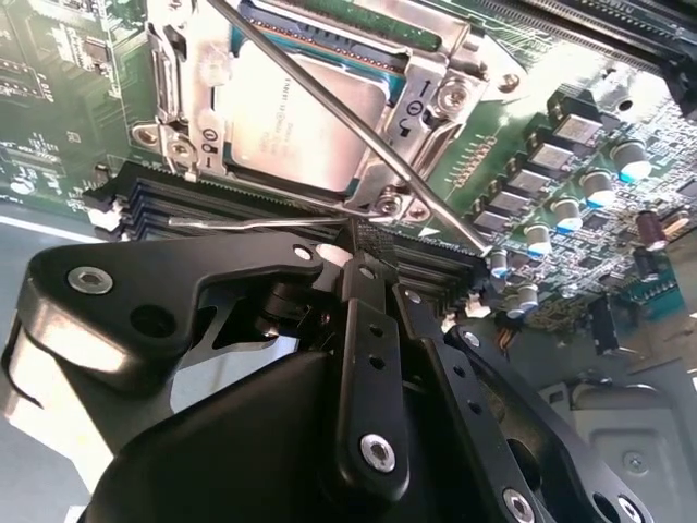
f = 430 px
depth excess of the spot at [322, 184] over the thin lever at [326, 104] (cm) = 2.8
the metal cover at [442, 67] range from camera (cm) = 10.2
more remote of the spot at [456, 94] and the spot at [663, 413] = spot at [663, 413]
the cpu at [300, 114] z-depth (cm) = 11.6
